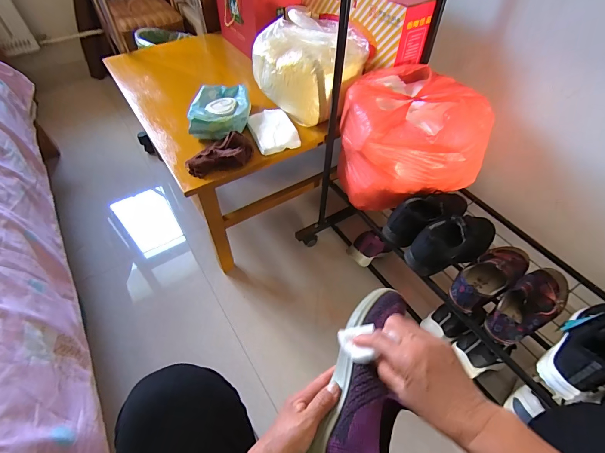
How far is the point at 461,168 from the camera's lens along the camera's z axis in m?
0.746

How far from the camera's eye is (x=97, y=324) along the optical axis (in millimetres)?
934

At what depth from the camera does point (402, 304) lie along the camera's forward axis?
1.443 ft

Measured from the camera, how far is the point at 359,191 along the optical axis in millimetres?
793

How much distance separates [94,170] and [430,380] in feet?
5.648

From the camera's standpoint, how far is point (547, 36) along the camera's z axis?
2.251 ft

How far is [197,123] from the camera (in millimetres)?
755

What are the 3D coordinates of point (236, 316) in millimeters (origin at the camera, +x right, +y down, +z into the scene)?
(-193, 262, 949)

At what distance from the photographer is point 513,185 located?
886 millimetres

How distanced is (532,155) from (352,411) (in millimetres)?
796

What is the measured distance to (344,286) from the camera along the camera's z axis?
1.022 m

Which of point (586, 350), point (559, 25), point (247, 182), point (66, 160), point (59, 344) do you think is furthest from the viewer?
point (66, 160)

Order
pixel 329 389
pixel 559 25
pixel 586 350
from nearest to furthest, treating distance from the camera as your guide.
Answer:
pixel 329 389 → pixel 586 350 → pixel 559 25

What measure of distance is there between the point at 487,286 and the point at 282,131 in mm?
582

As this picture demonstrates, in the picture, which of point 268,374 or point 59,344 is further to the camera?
point 268,374

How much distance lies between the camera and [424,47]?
81.9cm

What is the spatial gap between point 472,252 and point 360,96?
1.409 ft

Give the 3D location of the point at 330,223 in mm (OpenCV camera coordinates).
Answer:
(93, -11, 1091)

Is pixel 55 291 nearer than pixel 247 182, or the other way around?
pixel 55 291

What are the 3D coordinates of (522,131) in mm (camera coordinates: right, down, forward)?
(550, -238, 812)

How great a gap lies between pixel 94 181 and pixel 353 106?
4.575 feet

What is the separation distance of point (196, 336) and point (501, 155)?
3.175 ft
